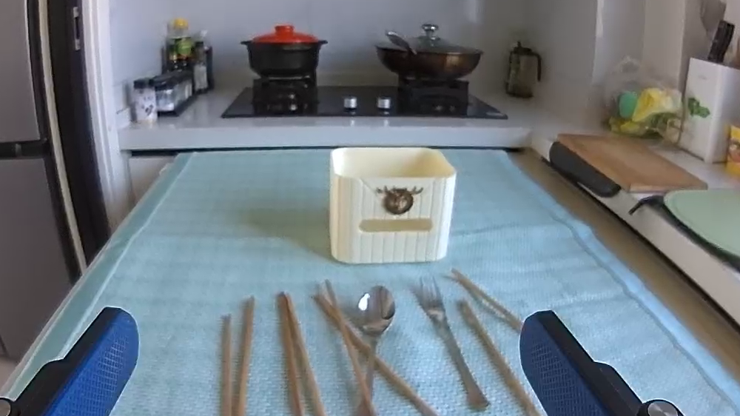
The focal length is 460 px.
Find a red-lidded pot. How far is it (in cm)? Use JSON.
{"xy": [286, 52], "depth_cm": 121.3}
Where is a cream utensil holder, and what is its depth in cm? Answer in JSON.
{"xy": [389, 195], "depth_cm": 56.9}
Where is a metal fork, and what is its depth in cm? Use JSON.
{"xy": [431, 295], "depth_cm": 53.4}
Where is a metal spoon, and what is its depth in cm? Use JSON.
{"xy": [377, 306], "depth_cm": 49.0}
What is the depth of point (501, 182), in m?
0.885
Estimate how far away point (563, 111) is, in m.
1.265
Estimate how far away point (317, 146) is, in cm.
106.5
